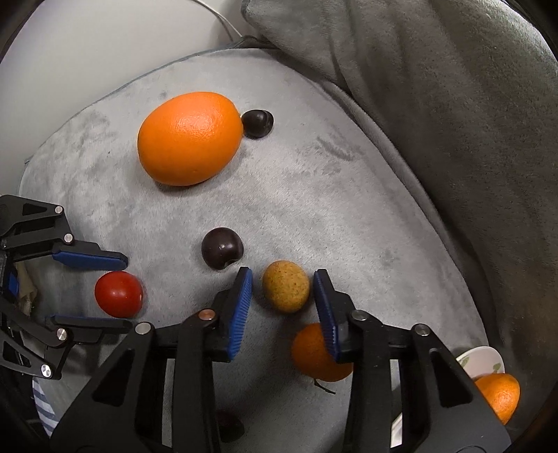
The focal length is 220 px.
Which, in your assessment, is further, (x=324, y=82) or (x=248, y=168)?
(x=324, y=82)

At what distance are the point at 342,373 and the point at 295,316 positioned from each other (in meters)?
0.04

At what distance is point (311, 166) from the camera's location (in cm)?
16.2

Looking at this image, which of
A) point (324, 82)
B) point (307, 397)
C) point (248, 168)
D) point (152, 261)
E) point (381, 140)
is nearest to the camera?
point (307, 397)

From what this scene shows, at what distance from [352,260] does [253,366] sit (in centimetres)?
9.2

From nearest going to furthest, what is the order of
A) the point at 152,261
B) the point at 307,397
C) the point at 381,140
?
the point at 307,397 → the point at 152,261 → the point at 381,140

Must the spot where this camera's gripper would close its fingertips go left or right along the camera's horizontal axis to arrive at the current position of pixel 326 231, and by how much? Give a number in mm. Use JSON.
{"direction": "right", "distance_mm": 30}

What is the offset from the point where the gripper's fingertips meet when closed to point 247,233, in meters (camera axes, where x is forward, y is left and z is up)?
(0.008, 0.022, 0.028)

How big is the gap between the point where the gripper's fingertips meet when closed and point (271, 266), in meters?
0.02

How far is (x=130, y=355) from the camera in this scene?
0.163 ft

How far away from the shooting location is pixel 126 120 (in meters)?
0.17

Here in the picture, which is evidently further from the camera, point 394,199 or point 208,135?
point 394,199

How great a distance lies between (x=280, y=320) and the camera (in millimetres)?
117

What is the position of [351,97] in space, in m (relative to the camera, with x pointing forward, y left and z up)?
(0.194, -0.076, 0.132)

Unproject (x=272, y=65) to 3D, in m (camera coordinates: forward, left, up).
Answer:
(0.224, 0.009, 0.199)

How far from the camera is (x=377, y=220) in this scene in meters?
0.15

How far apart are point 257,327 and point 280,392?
4.6cm

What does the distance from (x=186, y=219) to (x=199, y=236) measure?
0.055 feet

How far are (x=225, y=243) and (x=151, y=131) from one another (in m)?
0.08

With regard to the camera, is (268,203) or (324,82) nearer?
(268,203)

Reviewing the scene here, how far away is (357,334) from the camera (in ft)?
0.23

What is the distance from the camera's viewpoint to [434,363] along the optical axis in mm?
49

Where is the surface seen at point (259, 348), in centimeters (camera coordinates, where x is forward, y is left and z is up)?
(10.9, 1.2, -7.5)

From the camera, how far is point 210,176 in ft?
0.46

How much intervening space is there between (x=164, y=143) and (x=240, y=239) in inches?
2.88

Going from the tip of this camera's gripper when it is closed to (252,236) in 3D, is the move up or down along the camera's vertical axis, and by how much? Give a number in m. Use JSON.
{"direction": "up", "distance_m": 0.026}

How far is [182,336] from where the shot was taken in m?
0.06
